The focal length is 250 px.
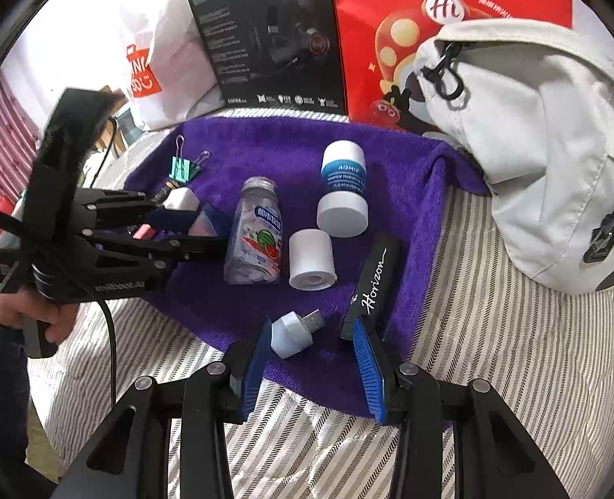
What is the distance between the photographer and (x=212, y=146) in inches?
10.99

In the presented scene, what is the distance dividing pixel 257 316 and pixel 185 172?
195 millimetres

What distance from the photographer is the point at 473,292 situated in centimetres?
14.9

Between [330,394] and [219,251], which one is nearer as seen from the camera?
[330,394]

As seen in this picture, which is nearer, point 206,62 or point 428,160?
point 428,160

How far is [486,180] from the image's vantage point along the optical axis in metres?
0.155

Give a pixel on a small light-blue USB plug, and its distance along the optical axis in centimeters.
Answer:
[293,330], 13.4 centimeters

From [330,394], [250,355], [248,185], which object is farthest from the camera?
[248,185]

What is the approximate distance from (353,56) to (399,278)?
0.729 ft

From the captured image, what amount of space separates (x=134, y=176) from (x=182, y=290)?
0.181 m

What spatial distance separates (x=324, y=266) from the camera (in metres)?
0.146

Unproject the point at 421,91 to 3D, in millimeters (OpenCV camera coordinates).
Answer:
(109, -153, 185)

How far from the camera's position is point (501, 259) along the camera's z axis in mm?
155

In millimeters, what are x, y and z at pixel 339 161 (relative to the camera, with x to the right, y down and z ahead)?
(24, -66, 177)

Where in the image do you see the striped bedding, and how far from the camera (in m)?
[490,347], 0.125 m

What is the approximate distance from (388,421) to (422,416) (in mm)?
13

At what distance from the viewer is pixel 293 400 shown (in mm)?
135

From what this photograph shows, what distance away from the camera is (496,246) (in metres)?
0.162

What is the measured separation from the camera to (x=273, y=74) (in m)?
0.268

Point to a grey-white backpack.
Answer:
(542, 144)

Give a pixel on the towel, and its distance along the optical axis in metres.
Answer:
(275, 153), 0.249 metres
